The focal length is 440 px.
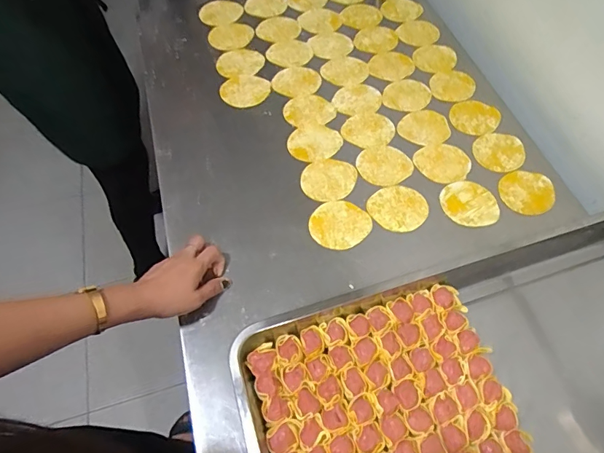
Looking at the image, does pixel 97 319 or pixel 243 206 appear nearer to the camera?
pixel 97 319

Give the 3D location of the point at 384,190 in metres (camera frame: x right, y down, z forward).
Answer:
(0.126, -0.055, 0.666)

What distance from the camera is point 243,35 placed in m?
0.863

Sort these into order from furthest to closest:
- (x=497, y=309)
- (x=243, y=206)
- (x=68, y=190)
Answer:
(x=68, y=190) → (x=243, y=206) → (x=497, y=309)

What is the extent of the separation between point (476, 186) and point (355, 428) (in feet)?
1.311

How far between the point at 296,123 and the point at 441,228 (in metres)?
0.305

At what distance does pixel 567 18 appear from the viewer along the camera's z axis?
2.379 feet

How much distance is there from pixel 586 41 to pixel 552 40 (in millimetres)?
72

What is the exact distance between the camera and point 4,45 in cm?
105.4

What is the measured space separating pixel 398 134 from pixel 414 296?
304 millimetres

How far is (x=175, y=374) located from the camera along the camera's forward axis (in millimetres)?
1316

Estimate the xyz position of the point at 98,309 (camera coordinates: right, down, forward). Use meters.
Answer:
(-0.211, 0.087, 0.481)

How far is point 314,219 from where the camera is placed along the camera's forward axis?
0.648 metres

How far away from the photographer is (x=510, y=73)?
852mm

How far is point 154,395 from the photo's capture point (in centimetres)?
130.5

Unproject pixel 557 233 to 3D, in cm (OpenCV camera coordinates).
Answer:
(33.8, 0.9, 55.7)

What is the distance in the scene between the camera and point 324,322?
535 mm

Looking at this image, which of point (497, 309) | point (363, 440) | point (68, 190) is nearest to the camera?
point (363, 440)

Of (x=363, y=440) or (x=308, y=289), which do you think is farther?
(x=308, y=289)

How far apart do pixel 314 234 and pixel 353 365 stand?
202 millimetres

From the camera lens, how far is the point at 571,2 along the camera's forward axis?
714 mm

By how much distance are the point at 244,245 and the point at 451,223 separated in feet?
0.983

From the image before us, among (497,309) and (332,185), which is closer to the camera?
(497,309)
